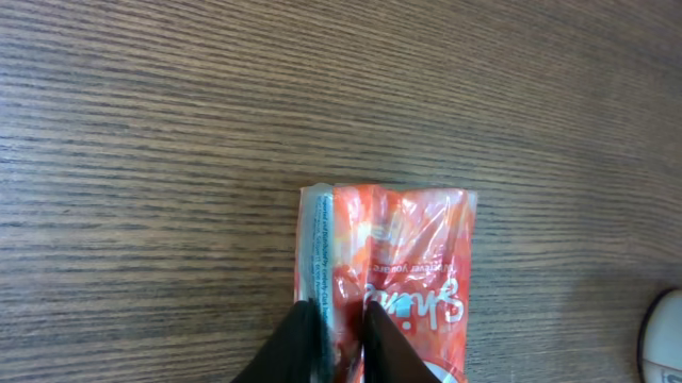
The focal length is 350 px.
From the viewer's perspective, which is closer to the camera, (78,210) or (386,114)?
(78,210)

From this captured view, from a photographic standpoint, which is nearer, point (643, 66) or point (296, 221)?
point (296, 221)

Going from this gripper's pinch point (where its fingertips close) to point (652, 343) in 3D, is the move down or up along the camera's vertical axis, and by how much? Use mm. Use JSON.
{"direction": "down", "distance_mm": 40}

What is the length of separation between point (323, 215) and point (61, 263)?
0.228 ft

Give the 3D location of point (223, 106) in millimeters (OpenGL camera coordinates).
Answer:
(-35, 26, -105)

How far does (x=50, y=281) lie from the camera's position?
0.088m

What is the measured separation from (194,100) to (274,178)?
1.29 inches

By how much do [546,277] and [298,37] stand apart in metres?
0.144

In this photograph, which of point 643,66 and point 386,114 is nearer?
point 386,114

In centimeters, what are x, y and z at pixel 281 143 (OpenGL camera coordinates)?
(-1.8, 1.5, -11.1)

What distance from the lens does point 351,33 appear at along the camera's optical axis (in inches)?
4.79

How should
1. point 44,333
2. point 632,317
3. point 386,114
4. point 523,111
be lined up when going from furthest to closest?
point 632,317, point 523,111, point 386,114, point 44,333

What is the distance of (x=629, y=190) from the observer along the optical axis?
17.7 centimetres

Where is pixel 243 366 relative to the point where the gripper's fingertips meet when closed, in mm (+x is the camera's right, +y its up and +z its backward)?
(-29, -19, -10)

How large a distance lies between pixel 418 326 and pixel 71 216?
0.098 metres

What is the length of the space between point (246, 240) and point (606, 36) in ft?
0.664

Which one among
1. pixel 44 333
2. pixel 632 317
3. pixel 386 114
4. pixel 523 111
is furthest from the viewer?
pixel 632 317

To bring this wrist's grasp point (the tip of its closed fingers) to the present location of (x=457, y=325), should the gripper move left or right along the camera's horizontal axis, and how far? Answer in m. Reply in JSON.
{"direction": "right", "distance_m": 0.035}

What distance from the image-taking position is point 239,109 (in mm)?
107

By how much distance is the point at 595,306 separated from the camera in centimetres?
16.5

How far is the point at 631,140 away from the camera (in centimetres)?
17.9

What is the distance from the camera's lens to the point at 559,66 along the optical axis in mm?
161

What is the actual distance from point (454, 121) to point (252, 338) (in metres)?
0.108

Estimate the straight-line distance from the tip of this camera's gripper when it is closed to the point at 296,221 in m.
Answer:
0.033

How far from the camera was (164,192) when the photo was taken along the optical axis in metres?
0.098

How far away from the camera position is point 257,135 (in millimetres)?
108

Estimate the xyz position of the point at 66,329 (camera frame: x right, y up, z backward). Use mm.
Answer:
(-70, -36, -89)
